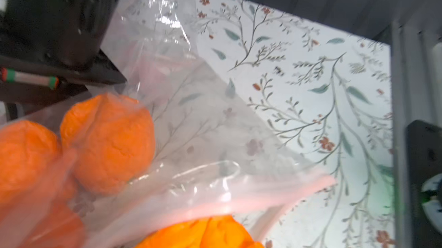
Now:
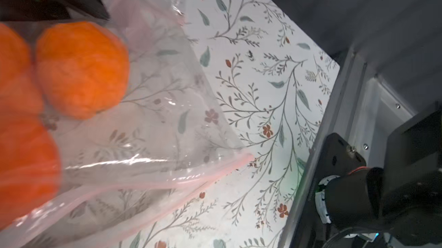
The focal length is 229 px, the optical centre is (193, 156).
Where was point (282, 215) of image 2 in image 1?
[387, 246]
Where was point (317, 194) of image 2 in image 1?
[427, 205]
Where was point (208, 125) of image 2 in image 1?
[253, 159]
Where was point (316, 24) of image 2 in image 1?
[342, 16]
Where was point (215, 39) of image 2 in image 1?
[235, 69]
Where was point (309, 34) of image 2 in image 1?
[337, 26]
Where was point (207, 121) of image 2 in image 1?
[251, 154]
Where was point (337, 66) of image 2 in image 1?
[386, 46]
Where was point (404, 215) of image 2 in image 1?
out of view
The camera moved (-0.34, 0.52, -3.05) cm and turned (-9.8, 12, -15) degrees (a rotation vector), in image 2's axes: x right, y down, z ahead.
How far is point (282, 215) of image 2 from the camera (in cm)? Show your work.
Match in image 1: (387, 246)
Lens distortion: small, but non-square pixels can throw off triangulation
Depth by eye ≈ 26.1 cm
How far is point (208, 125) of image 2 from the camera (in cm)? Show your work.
Match in image 1: (253, 159)
Lens distortion: small
Without the rotation = (253, 159) rotated by (9.8, -12, 15) degrees = (207, 129)
Shift in y = 129 − 125 = 4 px, too small to triangulate
Depth by eye ≈ 25.9 cm
